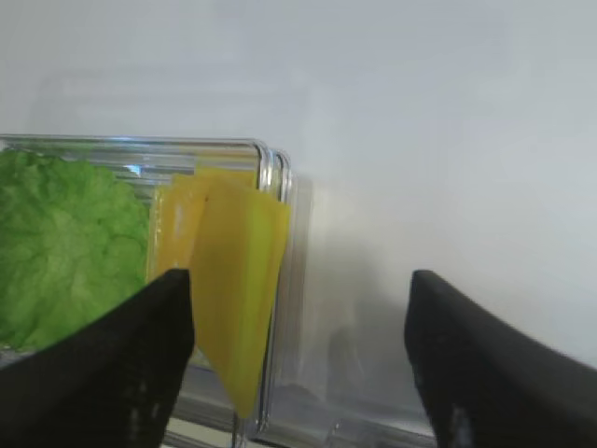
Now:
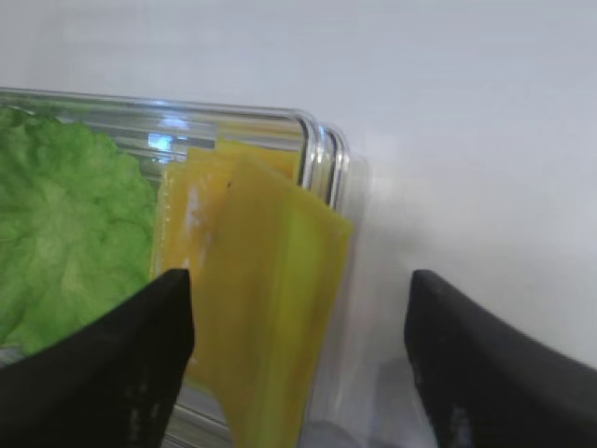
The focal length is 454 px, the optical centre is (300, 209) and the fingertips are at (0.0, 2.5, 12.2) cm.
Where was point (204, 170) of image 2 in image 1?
[186, 189]
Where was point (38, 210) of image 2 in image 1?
[49, 233]
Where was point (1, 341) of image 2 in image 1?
[19, 345]
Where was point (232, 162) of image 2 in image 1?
[208, 182]
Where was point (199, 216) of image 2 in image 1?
[184, 225]
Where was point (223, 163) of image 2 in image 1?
[201, 183]
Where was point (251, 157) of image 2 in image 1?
[222, 177]
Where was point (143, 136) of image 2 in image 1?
[135, 168]
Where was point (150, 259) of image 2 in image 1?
[146, 264]
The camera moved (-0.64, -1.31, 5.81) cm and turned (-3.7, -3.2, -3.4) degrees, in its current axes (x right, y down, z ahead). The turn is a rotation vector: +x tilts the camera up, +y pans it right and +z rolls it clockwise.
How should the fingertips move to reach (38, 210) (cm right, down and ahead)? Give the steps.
In image 1: (49, 233)
Lens distortion: small
With the camera's turn undone = (49, 233) rotated by (3.7, 3.2, 3.4) degrees = (81, 190)
Disparity in x = 81 − 38 = 43 px
Pixels from centre = 81 − 300 = -219 px
Depth = (focal length × move right − pixels from centre × move ahead) ÷ disparity = (454 × (-0.64) − (-219) × 5.81) ÷ 43 = (-290.56 − (-1272.39)) ÷ 43 = 981.83 ÷ 43 = 22.8 cm
Right of the camera ≈ -13.0 cm
Down from the camera ≈ 0.0 cm
From the fingertips = (right, down, depth) − fingertips = (-13.0, 0.0, 22.8) − (0.0, 2.5, 12.2) = (-13.0, -2.5, 10.6) cm
Between the fingers? no
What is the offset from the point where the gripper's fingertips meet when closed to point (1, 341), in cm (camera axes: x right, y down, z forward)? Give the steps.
In image 1: (19, 345)
Lens distortion: small
With the camera's turn undone = (19, 345) rotated by (3.7, 3.2, 3.4) degrees = (51, 295)
Disparity in x = 51 − 1 = 50 px
Pixels from centre = 51 − 300 = -249 px
Depth = (focal length × move right − pixels from centre × move ahead) ÷ disparity = (454 × (-0.64) − (-249) × 5.81) ÷ 50 = (-290.56 − (-1446.69)) ÷ 50 = 1156.13 ÷ 50 = 23.1 cm
Right of the camera ≈ -15.1 cm
Down from the camera ≈ 6.6 cm
From the fingertips = (right, down, depth) − fingertips = (-15.1, 6.6, 23.1) − (0.0, 2.5, 12.2) = (-15.1, 4.1, 10.9) cm
Between the fingers? no
